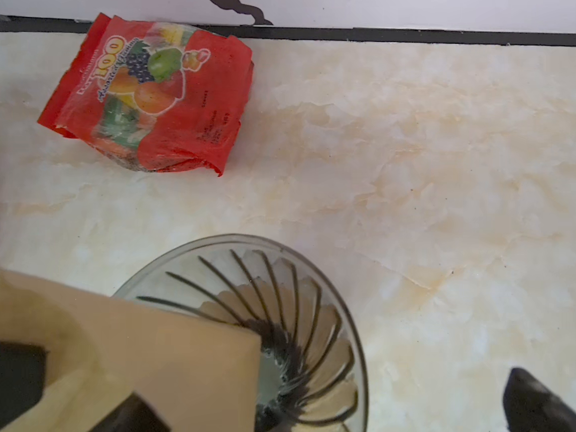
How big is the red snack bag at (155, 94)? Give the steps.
Actual size ≈ 18.3 cm
Edges: (69, 69), (239, 120)
Size in pixels = sqrt((239 - 69)^2 + (120 - 69)^2) = 177 px
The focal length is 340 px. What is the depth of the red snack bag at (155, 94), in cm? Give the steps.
Distance = focal length * actual size / size in pixels = 340 * 18.3 / 177 = 35.2 cm
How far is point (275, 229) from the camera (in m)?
0.316
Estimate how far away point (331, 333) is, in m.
0.139
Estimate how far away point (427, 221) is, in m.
0.318
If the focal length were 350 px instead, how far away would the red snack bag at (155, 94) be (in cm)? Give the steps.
Distance = focal length * actual size / size in pixels = 350 * 18.3 / 177 = 36.2 cm
